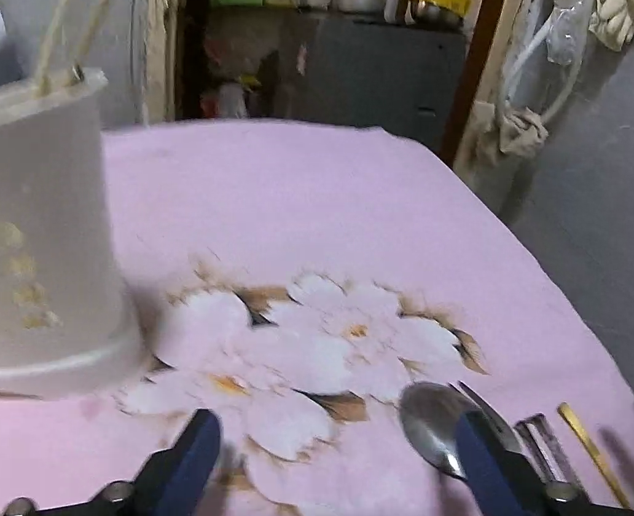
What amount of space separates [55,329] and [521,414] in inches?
8.54

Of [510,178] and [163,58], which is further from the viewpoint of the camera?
[510,178]

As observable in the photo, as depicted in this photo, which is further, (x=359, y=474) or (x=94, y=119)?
(x=359, y=474)

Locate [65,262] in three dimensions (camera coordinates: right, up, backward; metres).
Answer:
(-0.090, 0.002, -0.114)

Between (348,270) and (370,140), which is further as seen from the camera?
(370,140)

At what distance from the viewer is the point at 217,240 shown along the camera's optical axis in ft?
0.785

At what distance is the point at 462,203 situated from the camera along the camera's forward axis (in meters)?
0.345

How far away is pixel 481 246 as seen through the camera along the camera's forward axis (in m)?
0.286

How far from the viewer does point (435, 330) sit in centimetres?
20.3

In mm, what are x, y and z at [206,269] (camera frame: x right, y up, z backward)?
(-65, -6, -217)

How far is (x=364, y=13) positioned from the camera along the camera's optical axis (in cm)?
114.9

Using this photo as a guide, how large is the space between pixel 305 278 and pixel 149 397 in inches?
4.35

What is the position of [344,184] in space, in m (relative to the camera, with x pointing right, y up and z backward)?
(0.023, 0.063, -0.323)

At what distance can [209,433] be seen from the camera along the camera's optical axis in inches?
4.00

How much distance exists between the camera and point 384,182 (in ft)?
1.118

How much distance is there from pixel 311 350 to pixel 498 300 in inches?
5.48

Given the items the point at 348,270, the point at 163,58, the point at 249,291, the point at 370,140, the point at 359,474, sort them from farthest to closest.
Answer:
the point at 163,58 > the point at 370,140 > the point at 348,270 > the point at 249,291 > the point at 359,474

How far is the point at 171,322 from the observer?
0.181 meters

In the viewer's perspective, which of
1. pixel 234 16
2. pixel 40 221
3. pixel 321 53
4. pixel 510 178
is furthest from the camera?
pixel 234 16

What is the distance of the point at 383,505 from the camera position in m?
0.117

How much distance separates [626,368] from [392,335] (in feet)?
2.092

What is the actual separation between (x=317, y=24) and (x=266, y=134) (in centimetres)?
74.6

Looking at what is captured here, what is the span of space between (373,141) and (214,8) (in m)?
1.608
